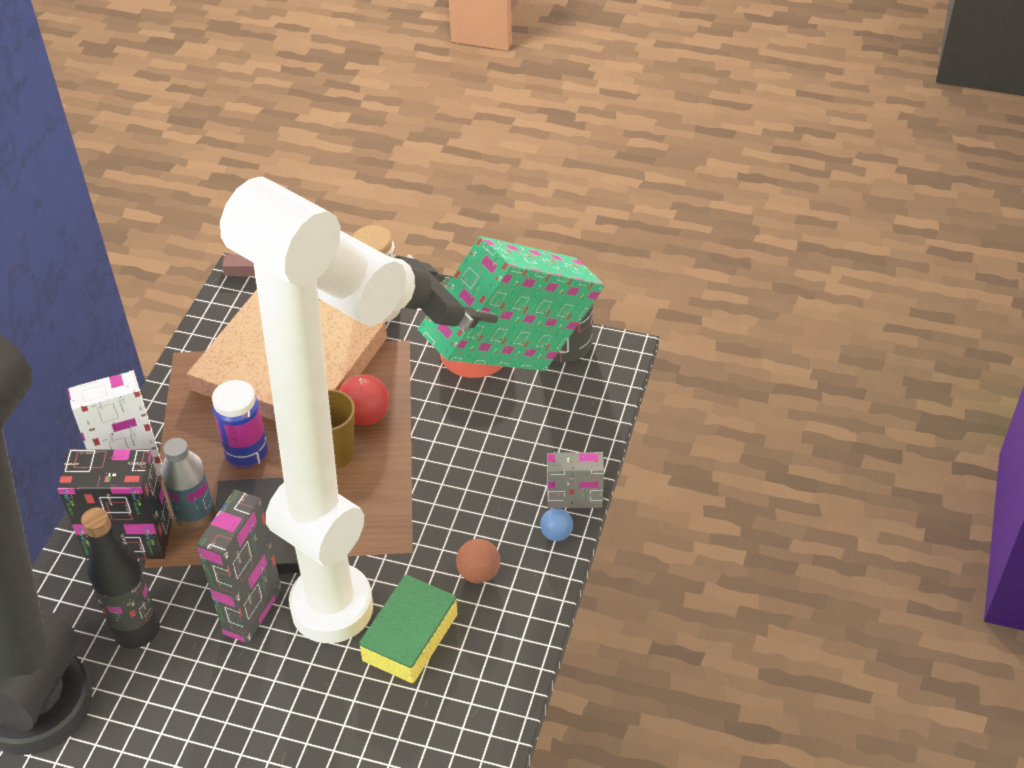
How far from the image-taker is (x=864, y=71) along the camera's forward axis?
3.671 meters

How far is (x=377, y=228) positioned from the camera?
7.075 ft

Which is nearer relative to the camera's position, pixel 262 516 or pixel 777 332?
pixel 262 516

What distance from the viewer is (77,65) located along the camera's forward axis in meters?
3.751

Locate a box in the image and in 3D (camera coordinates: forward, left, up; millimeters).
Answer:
[575, 480], at (1952, -83, -127)

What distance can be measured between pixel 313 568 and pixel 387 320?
0.554m

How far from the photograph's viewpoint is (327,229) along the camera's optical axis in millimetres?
1430

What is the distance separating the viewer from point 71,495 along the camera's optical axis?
1852 mm

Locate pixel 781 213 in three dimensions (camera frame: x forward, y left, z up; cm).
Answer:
(332.7, -60.2, 38.1)

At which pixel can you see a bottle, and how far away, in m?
(119, 583), 1.763 m

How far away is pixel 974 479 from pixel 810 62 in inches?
52.28

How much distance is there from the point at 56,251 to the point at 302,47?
5.367ft

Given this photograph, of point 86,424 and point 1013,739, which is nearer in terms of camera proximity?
point 86,424

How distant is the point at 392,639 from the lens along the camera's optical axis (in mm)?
1817

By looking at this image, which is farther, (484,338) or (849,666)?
(849,666)

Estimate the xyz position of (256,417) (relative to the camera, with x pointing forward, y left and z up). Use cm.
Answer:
(199.5, 34.2, -4.5)

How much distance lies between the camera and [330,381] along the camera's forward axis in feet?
6.925

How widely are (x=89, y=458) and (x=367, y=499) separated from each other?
0.369m

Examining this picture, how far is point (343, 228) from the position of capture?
332.1 cm
